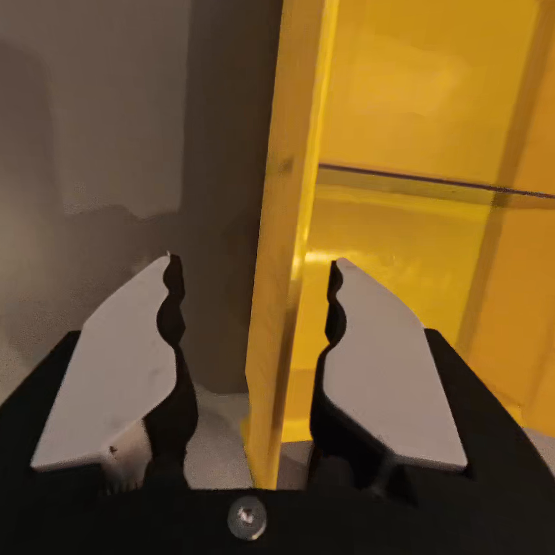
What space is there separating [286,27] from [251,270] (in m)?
0.128

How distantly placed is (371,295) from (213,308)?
0.132 m

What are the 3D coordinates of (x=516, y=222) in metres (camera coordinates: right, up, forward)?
(0.171, 0.039, 0.255)

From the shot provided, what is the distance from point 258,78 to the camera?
0.636ft

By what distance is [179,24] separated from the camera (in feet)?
0.580

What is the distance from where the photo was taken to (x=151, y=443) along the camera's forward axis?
66 millimetres

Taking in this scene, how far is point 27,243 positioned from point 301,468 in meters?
0.245

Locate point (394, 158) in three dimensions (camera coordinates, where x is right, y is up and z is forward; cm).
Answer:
(7.5, 7.8, 22.6)

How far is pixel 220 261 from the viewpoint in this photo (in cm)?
21.0

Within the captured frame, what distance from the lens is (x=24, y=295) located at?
182 millimetres

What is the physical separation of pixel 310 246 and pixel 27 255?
0.165 m

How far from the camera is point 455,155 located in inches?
9.35

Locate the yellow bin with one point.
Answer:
(422, 98)

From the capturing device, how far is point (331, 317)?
0.104 meters

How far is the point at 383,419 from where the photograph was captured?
6.9cm
